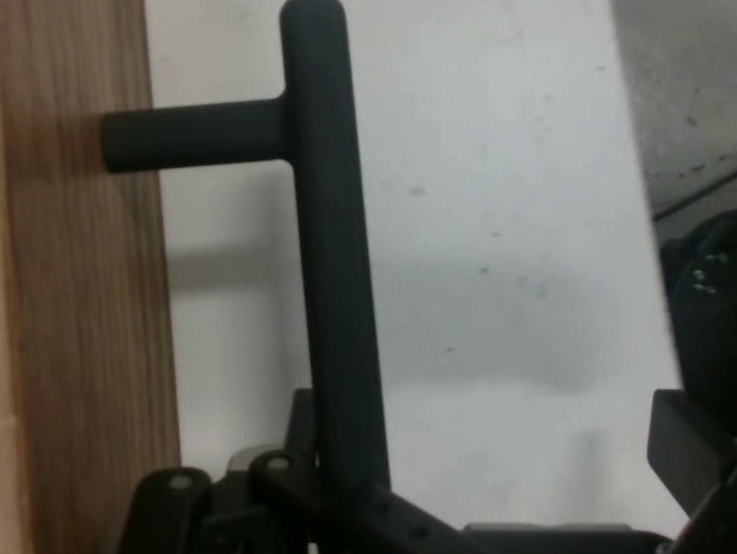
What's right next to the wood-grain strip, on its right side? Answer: a white panel
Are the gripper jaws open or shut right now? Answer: The gripper jaws are open, with a wide gap between them.
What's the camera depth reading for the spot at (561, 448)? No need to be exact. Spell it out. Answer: Nine inches.
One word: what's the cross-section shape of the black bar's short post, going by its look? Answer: round
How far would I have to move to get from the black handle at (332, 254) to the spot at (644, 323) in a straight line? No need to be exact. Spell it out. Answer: Six inches.
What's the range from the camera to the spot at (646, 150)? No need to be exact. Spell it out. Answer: Thirty-one inches.
